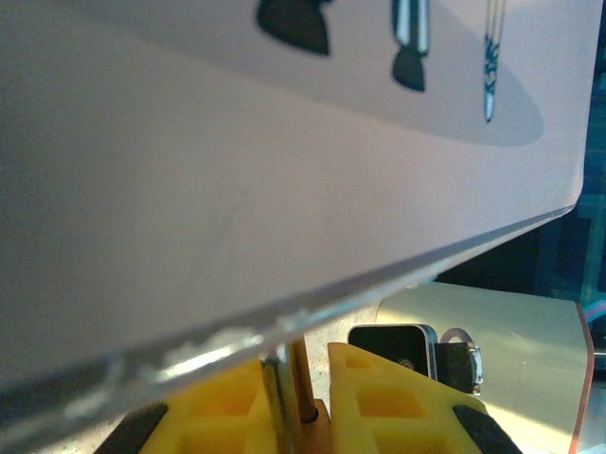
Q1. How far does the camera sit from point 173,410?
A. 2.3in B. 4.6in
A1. A

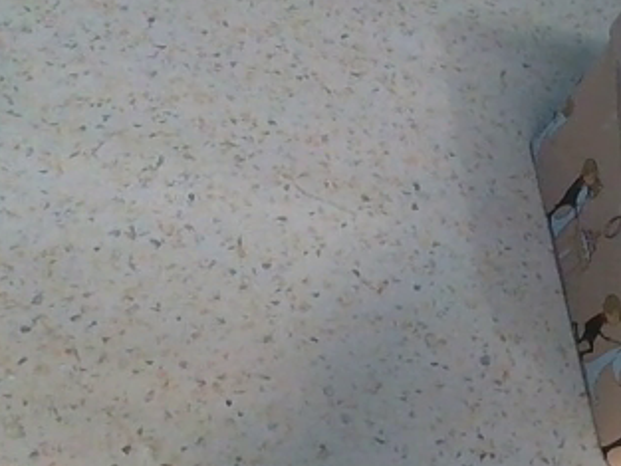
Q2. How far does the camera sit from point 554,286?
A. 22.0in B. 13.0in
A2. B

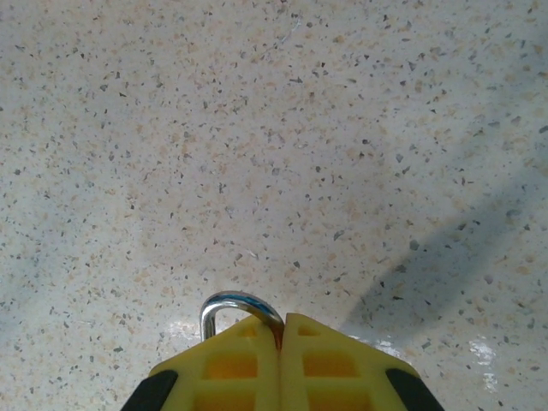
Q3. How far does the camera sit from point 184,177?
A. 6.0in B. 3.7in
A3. A

